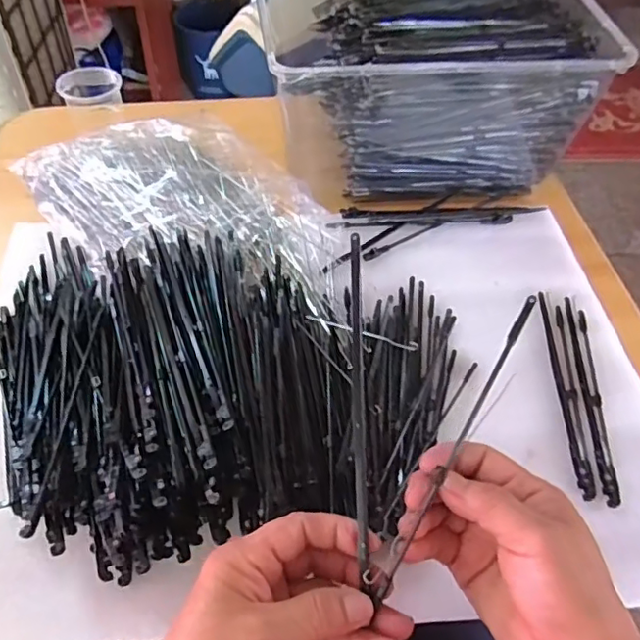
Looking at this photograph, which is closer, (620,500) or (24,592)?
(24,592)

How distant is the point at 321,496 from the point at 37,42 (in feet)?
3.88

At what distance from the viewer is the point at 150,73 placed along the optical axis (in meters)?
1.69

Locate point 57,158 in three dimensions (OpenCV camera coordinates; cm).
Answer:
(-25.1, -15.1, 55.2)

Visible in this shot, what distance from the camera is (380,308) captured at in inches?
19.06

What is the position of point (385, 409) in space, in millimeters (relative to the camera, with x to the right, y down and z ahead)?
(46, 66, 412)

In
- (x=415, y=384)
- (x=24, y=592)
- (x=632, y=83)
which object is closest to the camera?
(x=24, y=592)

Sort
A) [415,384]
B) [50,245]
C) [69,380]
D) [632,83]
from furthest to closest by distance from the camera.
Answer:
[632,83] > [50,245] > [415,384] > [69,380]

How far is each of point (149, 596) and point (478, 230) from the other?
0.43 m

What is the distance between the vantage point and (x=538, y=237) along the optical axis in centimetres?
56.5

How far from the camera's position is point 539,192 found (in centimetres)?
62.1

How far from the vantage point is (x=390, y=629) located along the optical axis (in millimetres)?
264

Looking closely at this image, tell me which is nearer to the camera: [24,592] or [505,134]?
[24,592]

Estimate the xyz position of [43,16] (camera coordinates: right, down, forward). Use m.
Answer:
(-0.551, -0.592, 1.179)

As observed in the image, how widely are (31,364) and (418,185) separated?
0.40 metres

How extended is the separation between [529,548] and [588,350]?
24.4cm

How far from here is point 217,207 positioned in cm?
52.2

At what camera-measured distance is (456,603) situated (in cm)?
32.7

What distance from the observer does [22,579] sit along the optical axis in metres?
0.32

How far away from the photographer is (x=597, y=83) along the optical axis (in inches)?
20.49

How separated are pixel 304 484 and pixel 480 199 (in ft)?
1.22

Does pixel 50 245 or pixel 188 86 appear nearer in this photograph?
pixel 50 245

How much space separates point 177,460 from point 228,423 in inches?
1.50
